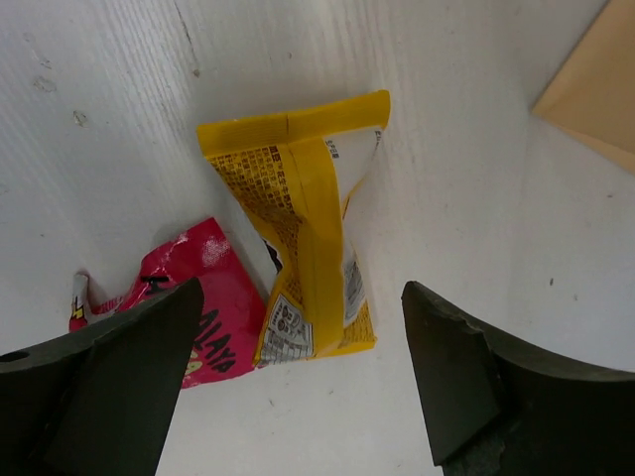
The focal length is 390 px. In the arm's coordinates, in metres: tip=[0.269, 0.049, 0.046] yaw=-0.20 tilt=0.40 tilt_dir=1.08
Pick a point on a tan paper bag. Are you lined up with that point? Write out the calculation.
Tan paper bag: at (587, 99)
Going straight down, the gripper lands at: (301, 287)
Gap right in the picture ~ 0.111 m
Gap up in the picture ~ 0.065 m
Picture right, in the arm's axes = (cos(yaw), sin(yaw)) = (cos(-0.20), sin(-0.20)) = (0.980, -0.199)
Picture up, in the arm's axes = (-sin(yaw), cos(yaw)) = (0.199, 0.980)
Move = gap right * picture right + gap up * picture up = 0.111 * (0.980, -0.199) + 0.065 * (0.199, 0.980) = (0.122, 0.042) m
New position = tip + move = (0.269, 0.049) + (0.122, 0.042) = (0.391, 0.091) m
Distance to move = sqrt(0.122**2 + 0.042**2) = 0.129 m
Lined up (within 0.02 m)? 0.129 >= 0.02, so no
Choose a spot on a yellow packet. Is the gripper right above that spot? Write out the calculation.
Yellow packet: at (294, 166)
Going straight down, the gripper lands at: (301, 287)
Gap right in the picture ~ -0.002 m
Gap up in the picture ~ 0.047 m
Picture right, in the arm's axes = (cos(yaw), sin(yaw)) = (cos(-0.20), sin(-0.20)) = (0.980, -0.199)
Picture up, in the arm's axes = (-sin(yaw), cos(yaw)) = (0.199, 0.980)
Move = gap right * picture right + gap up * picture up = -0.002 * (0.980, -0.199) + 0.047 * (0.199, 0.980) = (0.007, 0.046) m
New position = tip + move = (0.269, 0.049) + (0.007, 0.046) = (0.276, 0.095) m
Distance to move = sqrt(0.007**2 + 0.046**2) = 0.047 m
Lined up (within 0.02 m)? 0.047 >= 0.02, so no
